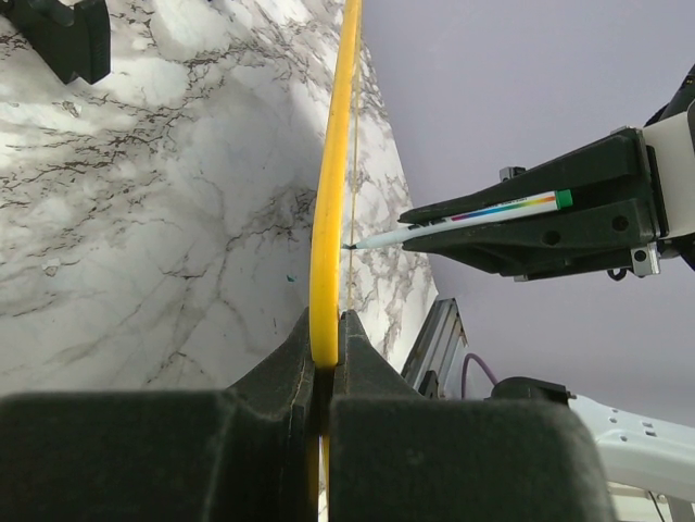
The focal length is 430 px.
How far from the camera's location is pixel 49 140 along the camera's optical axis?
6.45 inches

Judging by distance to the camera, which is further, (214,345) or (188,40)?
(188,40)

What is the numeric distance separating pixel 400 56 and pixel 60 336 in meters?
0.60

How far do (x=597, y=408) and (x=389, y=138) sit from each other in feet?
1.35

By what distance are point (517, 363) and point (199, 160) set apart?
2.137 ft

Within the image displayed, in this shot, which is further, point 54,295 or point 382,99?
point 382,99

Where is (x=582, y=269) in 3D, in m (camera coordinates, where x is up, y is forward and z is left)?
(-0.002, 0.248, -0.137)

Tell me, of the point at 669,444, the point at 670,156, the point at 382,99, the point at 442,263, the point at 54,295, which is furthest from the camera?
the point at 442,263

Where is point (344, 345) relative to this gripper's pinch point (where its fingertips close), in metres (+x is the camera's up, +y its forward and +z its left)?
(-0.001, -0.045, -0.005)

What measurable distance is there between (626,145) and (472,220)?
3.22 inches

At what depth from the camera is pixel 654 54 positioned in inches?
20.43

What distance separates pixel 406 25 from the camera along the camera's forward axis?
1.974 feet

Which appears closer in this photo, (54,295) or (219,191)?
(54,295)

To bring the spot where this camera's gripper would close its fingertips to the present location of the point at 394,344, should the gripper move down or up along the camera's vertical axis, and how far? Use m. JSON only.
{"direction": "down", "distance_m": 0.065}

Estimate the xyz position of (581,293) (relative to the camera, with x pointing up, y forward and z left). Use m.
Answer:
(-0.041, 0.646, -0.354)

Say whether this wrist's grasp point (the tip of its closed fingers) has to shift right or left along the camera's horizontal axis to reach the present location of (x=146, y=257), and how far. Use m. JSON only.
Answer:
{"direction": "left", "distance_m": 0.087}

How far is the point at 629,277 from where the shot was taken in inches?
24.28

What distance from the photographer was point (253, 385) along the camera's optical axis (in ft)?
0.26

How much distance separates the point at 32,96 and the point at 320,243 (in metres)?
0.15

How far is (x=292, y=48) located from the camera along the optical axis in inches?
14.79

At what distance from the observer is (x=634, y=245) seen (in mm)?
213

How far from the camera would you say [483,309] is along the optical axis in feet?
2.33

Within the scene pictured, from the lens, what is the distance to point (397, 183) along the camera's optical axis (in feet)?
1.94

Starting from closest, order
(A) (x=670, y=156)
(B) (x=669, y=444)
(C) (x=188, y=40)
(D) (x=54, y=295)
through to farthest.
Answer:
(D) (x=54, y=295)
(A) (x=670, y=156)
(C) (x=188, y=40)
(B) (x=669, y=444)

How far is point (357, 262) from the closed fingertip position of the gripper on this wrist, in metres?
0.26

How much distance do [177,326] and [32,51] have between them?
0.13 metres

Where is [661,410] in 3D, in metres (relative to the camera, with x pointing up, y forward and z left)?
(-0.230, 0.670, -0.497)
